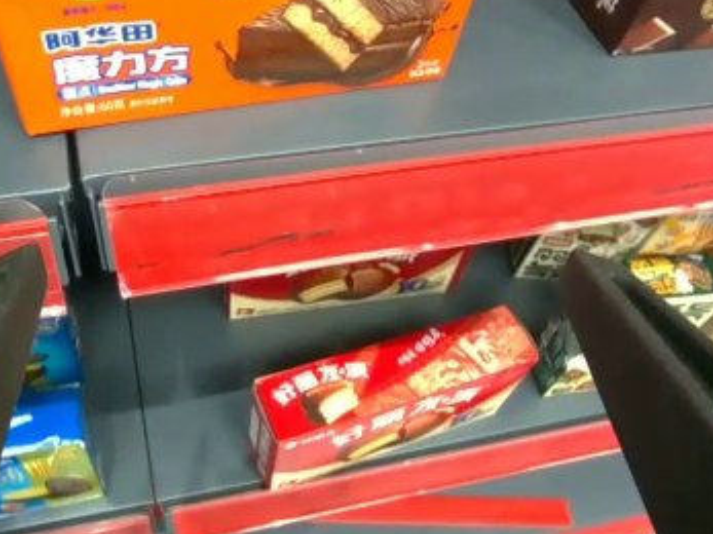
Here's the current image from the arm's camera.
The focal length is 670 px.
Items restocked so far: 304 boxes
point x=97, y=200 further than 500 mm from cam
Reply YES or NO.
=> NO
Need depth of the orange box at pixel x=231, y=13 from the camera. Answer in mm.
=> 233 mm
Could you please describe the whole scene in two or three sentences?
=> The photo shows dark grey shelves with red strips along their front edges, stocked with packaged snacks. An orange box with a picture of chocolate-coated cake sits on the upper shelf, while red boxes, blue packages and other colourful packs are on the shelf below. Dark gripper fingers are visible at the left and right edges.
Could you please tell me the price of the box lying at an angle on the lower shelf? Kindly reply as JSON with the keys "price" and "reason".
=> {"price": null, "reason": "The photo does not show what this box costs, so I can't tell."}
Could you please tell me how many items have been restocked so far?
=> 304 boxes.
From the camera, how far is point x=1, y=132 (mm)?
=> 252 mm
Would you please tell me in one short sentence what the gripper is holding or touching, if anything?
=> The gripper does not appear to be holding or touching anything.
